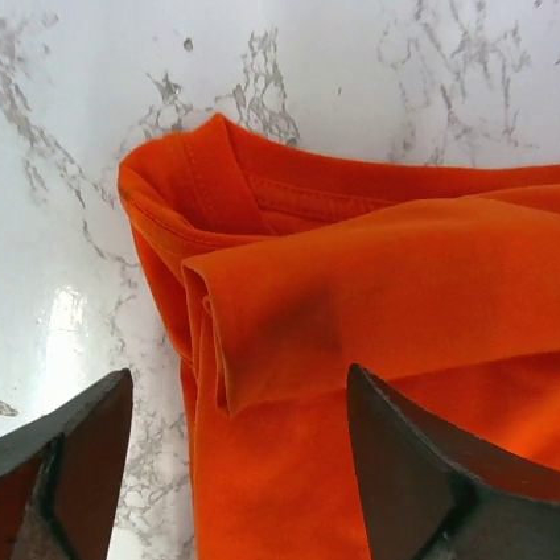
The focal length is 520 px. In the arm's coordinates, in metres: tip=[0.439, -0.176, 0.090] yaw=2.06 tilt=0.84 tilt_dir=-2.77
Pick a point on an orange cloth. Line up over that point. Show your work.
Orange cloth: at (495, 292)
Spot straight below the gripper: (232, 374)
Gap right in the picture ≈ 0.088 m
Gap up in the picture ≈ 0.025 m
Picture right, in the arm's axes = (cos(yaw), sin(yaw)) = (cos(2.06), sin(2.06)) = (-0.470, 0.883)
Picture up, in the arm's axes = (-sin(yaw), cos(yaw)) = (-0.883, -0.470)
Move = gap right × picture right + gap up × picture up = 0.088 × (-0.470, 0.883) + 0.025 × (-0.883, -0.470) = (-0.063, 0.066) m
New position = tip + move = (0.439, -0.176) + (-0.063, 0.066) = (0.376, -0.110) m
Distance to move = √((-0.063)² + 0.066²) = 0.091 m
Already lined up (within 0.02 m)? 0.091 ≥ 0.02, so no
